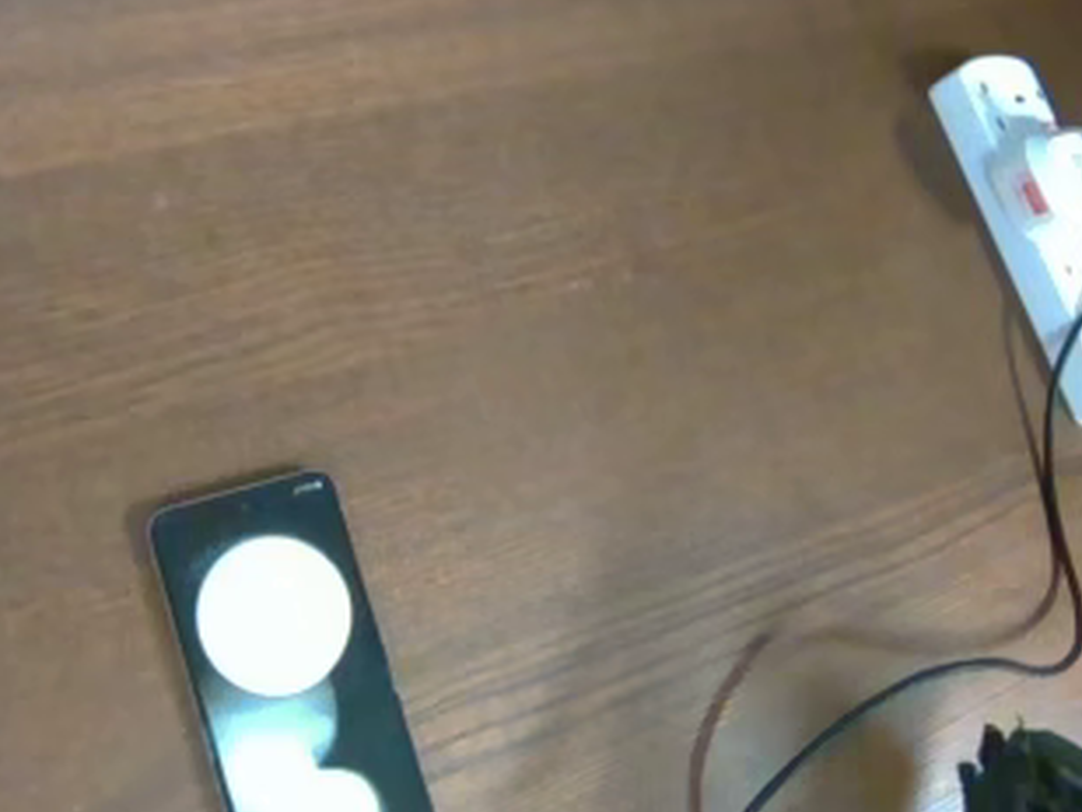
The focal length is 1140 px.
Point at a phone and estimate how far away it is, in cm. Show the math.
Location: (330, 803)
Edges: (207, 746), (392, 694)
Size in pixels = sqrt((392 - 207)**2 + (746 - 694)**2) = 192 px
Real size ~ 6.8 cm
Depth = focal length * real size / size in pixels = 1140 * 6.8 / 192 = 40.4 cm
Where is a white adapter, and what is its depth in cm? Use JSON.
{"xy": [1045, 183], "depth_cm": 56.8}
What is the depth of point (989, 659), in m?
0.54
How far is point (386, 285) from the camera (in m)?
0.47
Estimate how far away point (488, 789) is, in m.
0.43
